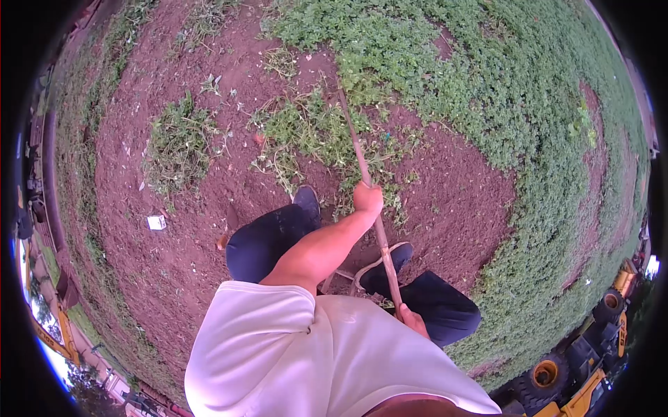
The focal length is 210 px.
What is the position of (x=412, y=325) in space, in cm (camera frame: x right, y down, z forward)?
(17.8, 28.9, 43.9)

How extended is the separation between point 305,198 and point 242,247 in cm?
41.3

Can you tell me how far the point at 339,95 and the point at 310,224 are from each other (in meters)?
0.44

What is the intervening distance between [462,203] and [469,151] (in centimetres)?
22.7

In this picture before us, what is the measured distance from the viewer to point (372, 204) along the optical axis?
0.51m

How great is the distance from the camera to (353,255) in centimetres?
87.3

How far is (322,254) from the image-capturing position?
1.193 feet

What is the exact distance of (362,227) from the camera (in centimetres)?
47.4

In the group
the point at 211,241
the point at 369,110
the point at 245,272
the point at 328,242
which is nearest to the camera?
the point at 245,272

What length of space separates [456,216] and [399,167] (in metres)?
0.35

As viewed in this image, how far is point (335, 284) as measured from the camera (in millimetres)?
911

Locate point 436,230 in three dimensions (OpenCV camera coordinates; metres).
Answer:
(0.415, 0.103, 0.841)

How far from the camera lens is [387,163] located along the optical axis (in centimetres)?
72.8

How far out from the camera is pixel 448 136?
72.3 centimetres

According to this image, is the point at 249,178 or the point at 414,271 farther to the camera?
the point at 414,271

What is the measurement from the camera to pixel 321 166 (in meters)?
0.73

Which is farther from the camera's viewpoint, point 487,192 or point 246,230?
point 487,192

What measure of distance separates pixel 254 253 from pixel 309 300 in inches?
5.51

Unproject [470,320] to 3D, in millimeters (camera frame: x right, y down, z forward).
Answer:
(370, 324, 456)

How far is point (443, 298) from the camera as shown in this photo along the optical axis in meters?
0.56

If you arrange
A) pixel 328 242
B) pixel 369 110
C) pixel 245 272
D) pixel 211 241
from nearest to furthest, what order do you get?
pixel 245 272 < pixel 328 242 < pixel 369 110 < pixel 211 241

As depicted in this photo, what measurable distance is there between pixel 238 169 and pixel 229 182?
0.07m

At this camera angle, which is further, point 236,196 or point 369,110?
point 236,196
